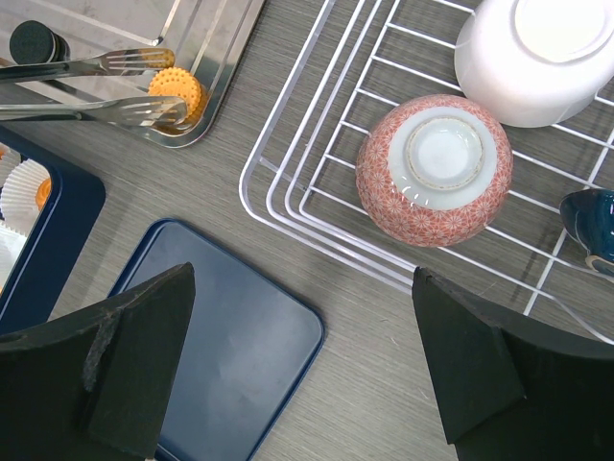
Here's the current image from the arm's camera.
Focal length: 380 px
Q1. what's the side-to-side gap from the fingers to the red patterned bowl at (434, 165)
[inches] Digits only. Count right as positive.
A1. +3.3

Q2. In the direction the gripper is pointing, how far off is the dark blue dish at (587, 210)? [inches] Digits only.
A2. 2.4

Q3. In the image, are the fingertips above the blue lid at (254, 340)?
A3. yes

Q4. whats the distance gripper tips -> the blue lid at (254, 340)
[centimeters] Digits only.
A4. 19.9

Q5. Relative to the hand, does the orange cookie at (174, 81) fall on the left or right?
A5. left

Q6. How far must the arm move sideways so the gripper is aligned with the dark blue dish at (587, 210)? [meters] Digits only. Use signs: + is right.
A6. +0.159

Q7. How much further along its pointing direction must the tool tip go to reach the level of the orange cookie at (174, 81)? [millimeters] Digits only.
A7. 237

